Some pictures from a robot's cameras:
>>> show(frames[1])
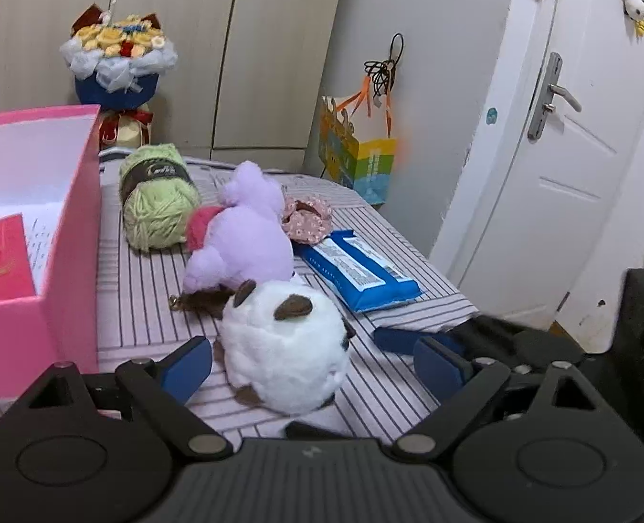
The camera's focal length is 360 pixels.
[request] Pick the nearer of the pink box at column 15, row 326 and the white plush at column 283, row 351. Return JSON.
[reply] {"estimate": "pink box"}
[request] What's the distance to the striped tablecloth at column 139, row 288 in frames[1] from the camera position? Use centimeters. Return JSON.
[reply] {"estimate_cm": 26.1}
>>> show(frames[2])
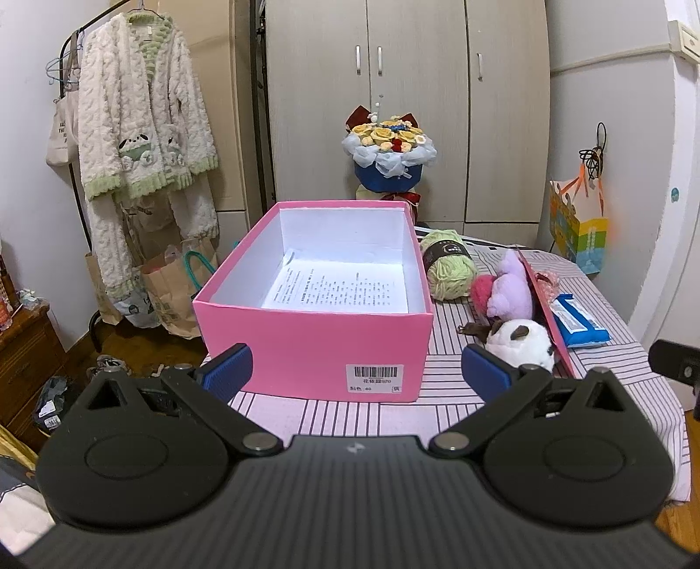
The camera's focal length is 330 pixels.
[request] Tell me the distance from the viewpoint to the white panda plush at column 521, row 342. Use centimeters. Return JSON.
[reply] {"estimate_cm": 27.6}
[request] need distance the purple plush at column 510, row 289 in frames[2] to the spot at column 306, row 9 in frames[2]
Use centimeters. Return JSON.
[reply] {"estimate_cm": 110.2}
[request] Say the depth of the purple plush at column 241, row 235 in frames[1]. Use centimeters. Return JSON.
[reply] {"estimate_cm": 22.0}
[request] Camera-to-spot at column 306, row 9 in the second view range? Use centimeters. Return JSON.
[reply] {"estimate_cm": 85.1}
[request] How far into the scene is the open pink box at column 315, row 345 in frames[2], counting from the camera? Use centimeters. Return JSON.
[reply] {"estimate_cm": 26.4}
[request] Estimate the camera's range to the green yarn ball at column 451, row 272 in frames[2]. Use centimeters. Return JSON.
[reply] {"estimate_cm": 42.2}
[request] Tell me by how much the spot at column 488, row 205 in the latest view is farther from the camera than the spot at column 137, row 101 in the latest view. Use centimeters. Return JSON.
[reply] {"estimate_cm": 42.3}
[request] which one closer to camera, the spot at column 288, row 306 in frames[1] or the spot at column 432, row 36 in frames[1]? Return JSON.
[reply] {"estimate": "spot at column 288, row 306 in frames[1]"}
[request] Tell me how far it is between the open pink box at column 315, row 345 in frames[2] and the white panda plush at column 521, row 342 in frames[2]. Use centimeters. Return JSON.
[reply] {"estimate_cm": 19.1}
